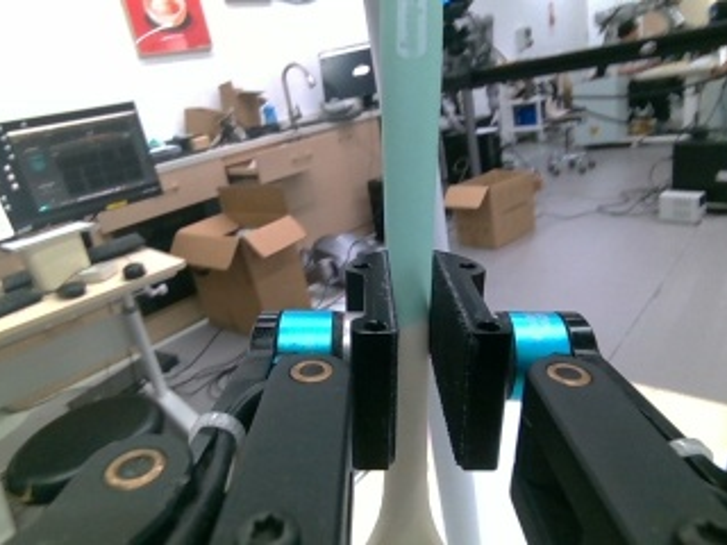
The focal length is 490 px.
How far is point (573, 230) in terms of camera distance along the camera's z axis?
2866mm

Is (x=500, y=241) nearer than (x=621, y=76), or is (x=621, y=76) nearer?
(x=500, y=241)

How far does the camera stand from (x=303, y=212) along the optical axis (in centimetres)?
280.0

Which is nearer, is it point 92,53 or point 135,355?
point 135,355

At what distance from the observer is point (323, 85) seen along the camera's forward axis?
3.477m

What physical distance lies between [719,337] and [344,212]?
2032 millimetres

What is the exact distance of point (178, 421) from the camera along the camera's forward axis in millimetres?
1675

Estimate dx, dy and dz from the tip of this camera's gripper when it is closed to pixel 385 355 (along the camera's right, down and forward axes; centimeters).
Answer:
(-0.6, 0.5, -3.7)

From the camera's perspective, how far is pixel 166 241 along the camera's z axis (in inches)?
97.08

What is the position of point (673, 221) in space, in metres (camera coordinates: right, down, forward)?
(1.700, -0.281, 2.686)

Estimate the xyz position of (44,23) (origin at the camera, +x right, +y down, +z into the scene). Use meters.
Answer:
(-1.605, -1.251, 2.459)

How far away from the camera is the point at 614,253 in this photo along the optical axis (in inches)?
96.81

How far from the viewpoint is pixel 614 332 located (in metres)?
1.804

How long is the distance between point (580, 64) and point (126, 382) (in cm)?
196.7

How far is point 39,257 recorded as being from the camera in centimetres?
135.3

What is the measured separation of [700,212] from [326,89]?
2.434 meters

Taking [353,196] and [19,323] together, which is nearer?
[19,323]

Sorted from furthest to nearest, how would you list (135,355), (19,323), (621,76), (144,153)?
(621,76) → (135,355) → (144,153) → (19,323)

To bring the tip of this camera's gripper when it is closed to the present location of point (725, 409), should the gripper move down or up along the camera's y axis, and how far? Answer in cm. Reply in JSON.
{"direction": "down", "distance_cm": 13.8}

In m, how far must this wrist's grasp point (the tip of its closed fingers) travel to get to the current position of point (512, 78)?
1.103

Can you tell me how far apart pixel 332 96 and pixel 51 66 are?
1696 mm

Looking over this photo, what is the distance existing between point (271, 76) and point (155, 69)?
802mm

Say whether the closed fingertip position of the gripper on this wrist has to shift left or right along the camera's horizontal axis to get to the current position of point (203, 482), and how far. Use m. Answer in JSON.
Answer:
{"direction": "left", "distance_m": 0.027}

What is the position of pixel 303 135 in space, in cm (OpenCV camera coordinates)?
(-34.3, -78.3, 281.0)

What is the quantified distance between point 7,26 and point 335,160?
1.743 meters

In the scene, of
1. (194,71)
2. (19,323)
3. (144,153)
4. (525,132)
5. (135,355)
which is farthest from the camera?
(525,132)

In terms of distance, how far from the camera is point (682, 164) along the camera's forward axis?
8.767 ft
